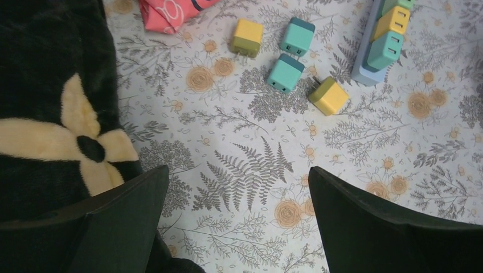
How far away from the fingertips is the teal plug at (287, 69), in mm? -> It measures 249 mm.
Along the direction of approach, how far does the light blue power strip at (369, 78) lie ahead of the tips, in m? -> 0.230 m ahead.
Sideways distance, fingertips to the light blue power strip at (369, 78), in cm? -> Looks like 19.7 cm to the right.
